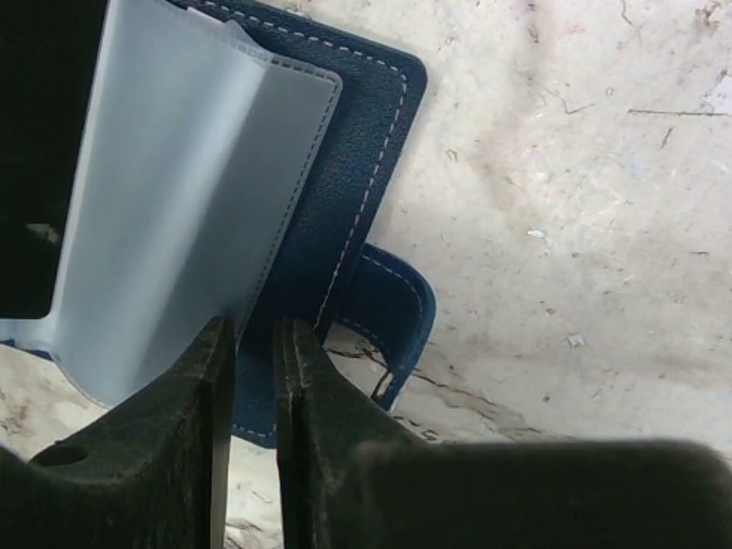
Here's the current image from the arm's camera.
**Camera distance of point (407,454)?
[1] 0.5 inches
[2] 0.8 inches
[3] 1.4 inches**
[3] 1.4 inches

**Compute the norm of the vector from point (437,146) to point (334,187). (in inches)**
0.9 inches

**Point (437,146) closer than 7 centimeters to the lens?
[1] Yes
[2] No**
[2] No

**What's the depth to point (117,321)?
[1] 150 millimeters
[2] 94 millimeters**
[1] 150 millimeters

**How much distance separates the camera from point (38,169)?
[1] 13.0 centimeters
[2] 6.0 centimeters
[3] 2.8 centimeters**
[1] 13.0 centimeters

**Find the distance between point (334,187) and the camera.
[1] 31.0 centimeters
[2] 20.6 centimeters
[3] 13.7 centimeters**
[3] 13.7 centimeters

